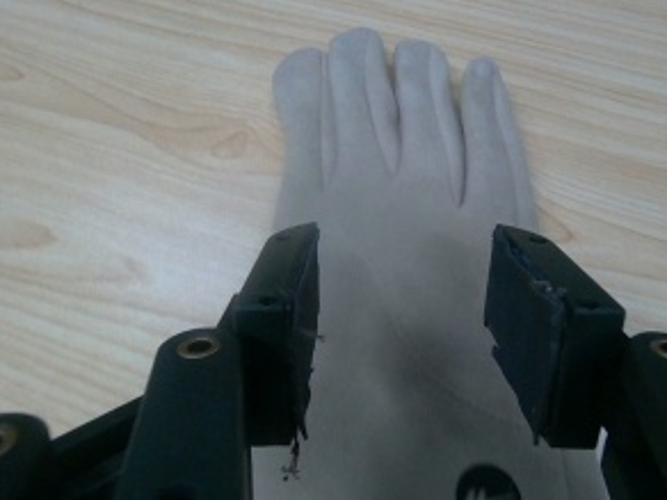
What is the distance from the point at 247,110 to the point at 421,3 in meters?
0.10

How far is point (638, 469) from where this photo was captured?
0.06 metres

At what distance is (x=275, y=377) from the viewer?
0.245 feet

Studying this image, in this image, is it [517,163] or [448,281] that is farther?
[517,163]

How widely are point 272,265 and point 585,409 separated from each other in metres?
0.05

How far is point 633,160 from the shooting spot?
6.87 inches

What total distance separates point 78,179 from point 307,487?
0.14 metres

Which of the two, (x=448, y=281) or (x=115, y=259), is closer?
(x=448, y=281)

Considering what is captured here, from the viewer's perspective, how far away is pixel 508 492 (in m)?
0.10

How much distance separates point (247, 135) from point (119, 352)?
0.298 feet

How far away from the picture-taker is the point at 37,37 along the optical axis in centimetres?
23.1

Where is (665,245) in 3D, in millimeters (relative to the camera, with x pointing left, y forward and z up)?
(-108, 156, 1)

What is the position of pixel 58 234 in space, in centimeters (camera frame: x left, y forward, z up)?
(9.3, 17.3, 0.6)

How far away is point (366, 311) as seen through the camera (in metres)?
0.12

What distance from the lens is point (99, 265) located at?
165mm

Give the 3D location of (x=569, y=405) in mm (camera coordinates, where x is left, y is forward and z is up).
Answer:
(-35, 72, -23)

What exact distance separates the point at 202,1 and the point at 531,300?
0.23 metres

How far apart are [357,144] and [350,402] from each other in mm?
87

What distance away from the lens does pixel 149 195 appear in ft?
0.59

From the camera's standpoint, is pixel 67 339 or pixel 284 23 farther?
pixel 284 23

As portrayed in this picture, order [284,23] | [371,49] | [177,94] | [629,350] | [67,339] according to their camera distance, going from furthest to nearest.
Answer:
[284,23] > [177,94] > [371,49] > [67,339] > [629,350]

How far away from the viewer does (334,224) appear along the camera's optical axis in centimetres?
13.8

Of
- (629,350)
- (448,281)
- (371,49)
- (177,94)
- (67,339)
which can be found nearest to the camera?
(629,350)
